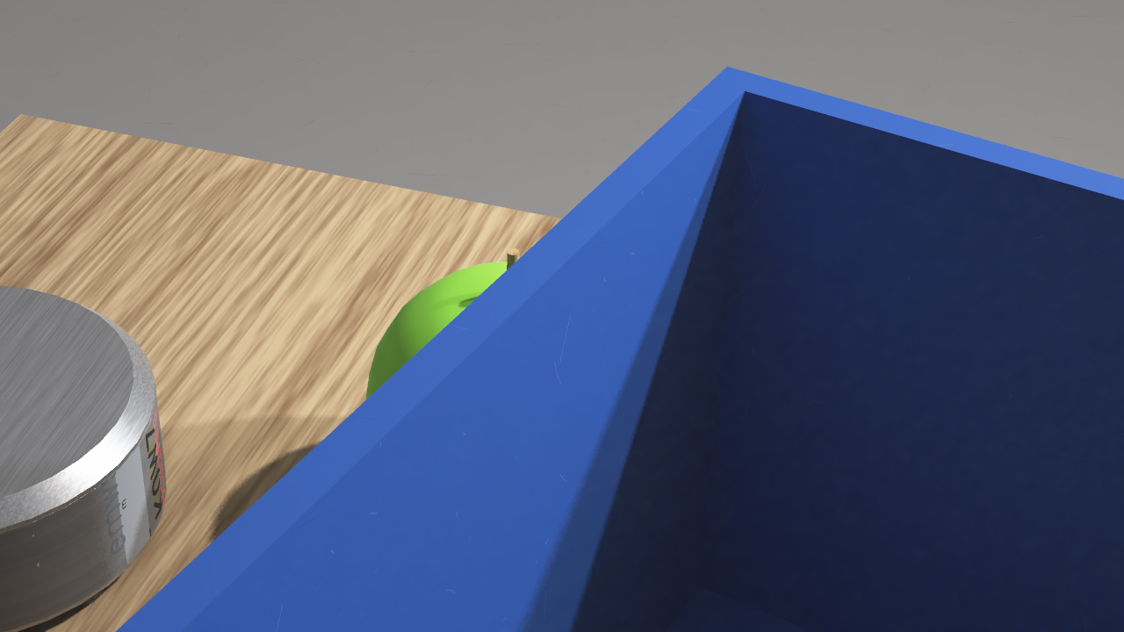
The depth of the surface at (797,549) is 0.393 m.
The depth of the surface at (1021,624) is 0.374 m.
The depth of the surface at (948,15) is 2.214 m.
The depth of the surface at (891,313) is 0.353 m.
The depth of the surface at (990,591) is 0.373 m.
